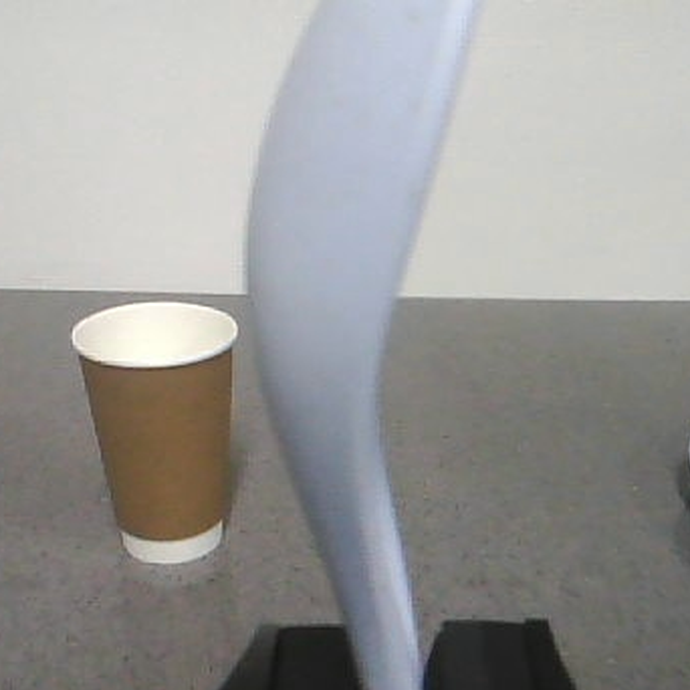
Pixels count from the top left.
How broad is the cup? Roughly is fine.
70 millimeters.
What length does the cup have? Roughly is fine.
147 millimeters.
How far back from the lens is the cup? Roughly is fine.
534 millimeters.
